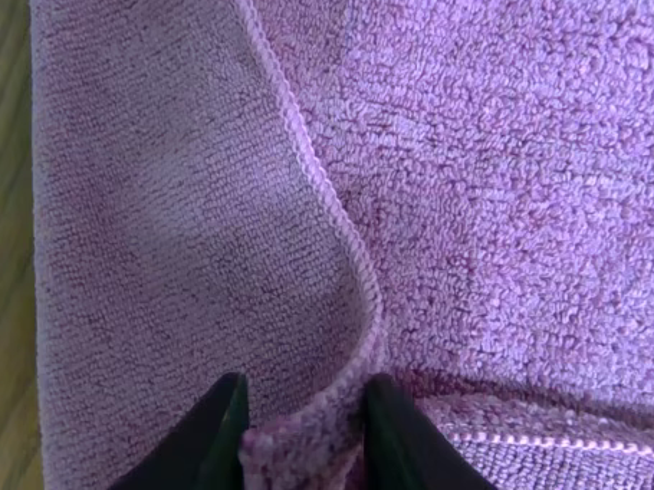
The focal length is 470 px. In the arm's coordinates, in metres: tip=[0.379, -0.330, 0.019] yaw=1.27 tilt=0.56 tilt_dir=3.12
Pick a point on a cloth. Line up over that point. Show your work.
Cloth: pixel (403, 174)
Where the gripper would land: (298, 397)
Gap right in the image ≈ 0.023 m
Gap up in the image ≈ 0.049 m
Image right, in the arm's axes = (cos(yaw), sin(yaw)) = (cos(1.27), sin(1.27)) = (0.296, 0.955)
Image up, in the arm's axes = (-sin(yaw), cos(yaw)) = (-0.955, 0.296)
Move = gap right · image right + gap up · image up = 0.023 · (0.296, 0.955) + 0.049 · (-0.955, 0.296) = (-0.040, 0.036) m
New position = tip + move = (0.379, -0.330) + (-0.040, 0.036) = (0.339, -0.294) m
Distance to move = √((-0.040)² + 0.036²) = 0.054 m
Lined up to begin with (within 0.02 m)? 0.054 ≥ 0.02, so no
